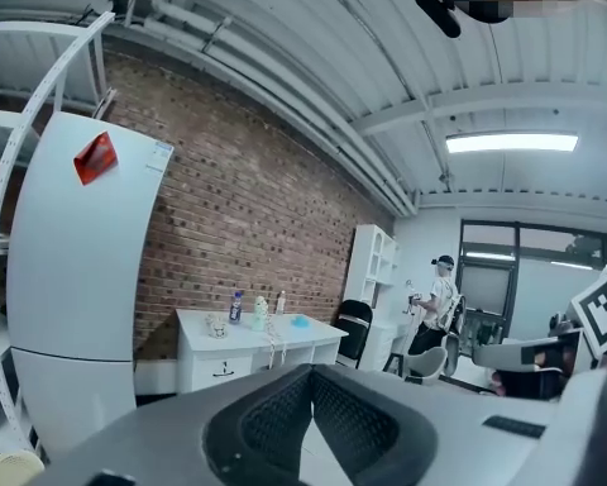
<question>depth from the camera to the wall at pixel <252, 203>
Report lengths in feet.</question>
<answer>Estimated at 5.0 feet.</answer>
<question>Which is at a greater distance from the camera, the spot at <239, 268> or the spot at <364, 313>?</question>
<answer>My answer is the spot at <364, 313>.</answer>
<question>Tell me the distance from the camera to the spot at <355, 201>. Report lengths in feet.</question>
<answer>8.2 feet.</answer>
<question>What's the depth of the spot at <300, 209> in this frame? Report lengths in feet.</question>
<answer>I'd estimate 6.1 feet.</answer>
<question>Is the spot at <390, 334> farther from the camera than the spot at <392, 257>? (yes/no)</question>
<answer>no</answer>
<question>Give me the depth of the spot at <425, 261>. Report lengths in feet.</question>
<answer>Looks like 9.1 feet.</answer>
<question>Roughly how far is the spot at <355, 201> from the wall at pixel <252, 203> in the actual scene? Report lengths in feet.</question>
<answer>Roughly 4.9 feet in a straight line.</answer>
